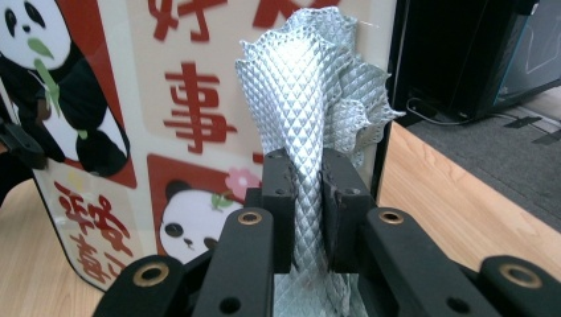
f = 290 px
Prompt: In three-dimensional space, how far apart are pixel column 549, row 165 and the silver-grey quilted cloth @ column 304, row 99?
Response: 1475 mm

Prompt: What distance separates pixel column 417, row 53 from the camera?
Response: 1339 mm

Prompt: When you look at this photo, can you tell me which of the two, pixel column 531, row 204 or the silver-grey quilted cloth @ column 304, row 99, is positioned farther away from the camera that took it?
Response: pixel column 531, row 204

